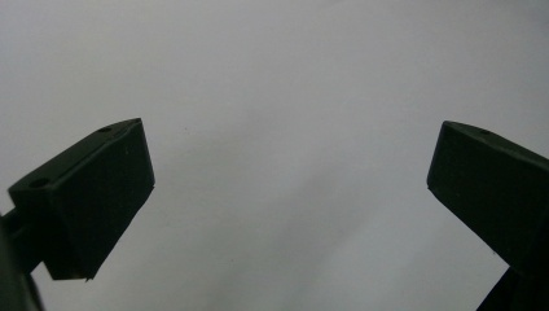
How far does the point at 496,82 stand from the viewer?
0.789 feet

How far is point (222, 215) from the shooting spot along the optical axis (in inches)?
6.76

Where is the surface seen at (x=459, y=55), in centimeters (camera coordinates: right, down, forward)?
(17.3, -9.3, 25.9)

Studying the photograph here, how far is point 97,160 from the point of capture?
6.6 cm

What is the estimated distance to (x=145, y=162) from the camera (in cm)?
8.6

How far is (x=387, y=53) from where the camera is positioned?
258 millimetres

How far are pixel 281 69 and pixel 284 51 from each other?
2.5 cm

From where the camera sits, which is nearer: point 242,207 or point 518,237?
point 518,237

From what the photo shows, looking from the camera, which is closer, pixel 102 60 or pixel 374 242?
pixel 374 242

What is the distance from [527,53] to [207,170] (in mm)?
309

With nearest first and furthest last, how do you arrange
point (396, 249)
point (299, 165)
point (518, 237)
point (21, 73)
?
1. point (518, 237)
2. point (396, 249)
3. point (299, 165)
4. point (21, 73)

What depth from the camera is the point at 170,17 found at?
0.283 metres

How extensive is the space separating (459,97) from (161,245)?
250 millimetres

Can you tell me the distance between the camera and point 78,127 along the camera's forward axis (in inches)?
8.06

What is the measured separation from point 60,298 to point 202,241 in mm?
76

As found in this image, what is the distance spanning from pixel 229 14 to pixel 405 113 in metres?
0.198

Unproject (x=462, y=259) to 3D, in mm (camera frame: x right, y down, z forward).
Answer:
(110, 61, 161)

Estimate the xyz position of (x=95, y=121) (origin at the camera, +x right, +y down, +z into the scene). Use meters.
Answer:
(-0.133, -0.025, 0.209)

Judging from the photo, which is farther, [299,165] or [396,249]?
[299,165]

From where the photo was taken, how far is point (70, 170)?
0.059m

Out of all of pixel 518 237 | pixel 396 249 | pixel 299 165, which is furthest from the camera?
pixel 299 165

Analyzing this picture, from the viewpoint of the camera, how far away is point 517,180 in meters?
0.062

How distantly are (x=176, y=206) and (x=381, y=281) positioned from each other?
12.7 centimetres
